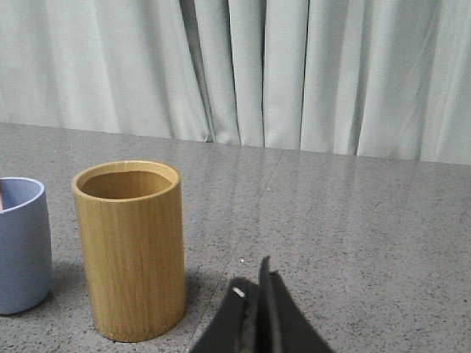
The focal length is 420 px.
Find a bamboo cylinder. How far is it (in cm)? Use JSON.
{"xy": [131, 248], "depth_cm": 30.9}
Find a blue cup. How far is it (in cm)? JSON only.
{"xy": [11, 243], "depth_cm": 34.1}
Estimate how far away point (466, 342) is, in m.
0.35
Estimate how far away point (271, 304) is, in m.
0.10
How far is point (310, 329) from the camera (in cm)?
8.5
